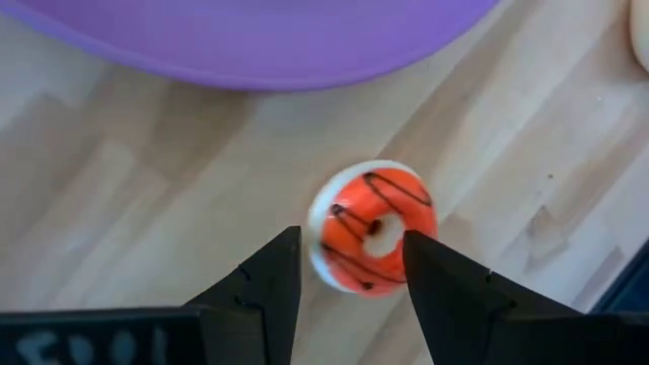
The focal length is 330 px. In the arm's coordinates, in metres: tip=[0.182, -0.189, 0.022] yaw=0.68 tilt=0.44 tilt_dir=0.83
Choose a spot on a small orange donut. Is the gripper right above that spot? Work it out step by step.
Small orange donut: pixel (370, 225)
Spot straight below the gripper: (346, 234)
Offset right in the image ≈ 0.009 m
Offset up in the image ≈ 0.002 m
Image right, in the arm's axes = (cos(yaw), sin(yaw)) = (cos(0.68), sin(0.68)) = (0.778, 0.629)
Image up, in the arm's axes = (-sin(yaw), cos(yaw)) = (-0.629, 0.778)
Move = offset right * image right + offset up * image up = 0.009 * (0.778, 0.629) + 0.002 * (-0.629, 0.778) = (0.006, 0.007) m
Goal = tip + move = (0.182, -0.189) + (0.006, 0.007) = (0.188, -0.182) m
Distance to move = sqrt(0.006^2 + 0.007^2) = 0.009 m
Lined up (within 0.02 m)? 0.009 < 0.02, so yes
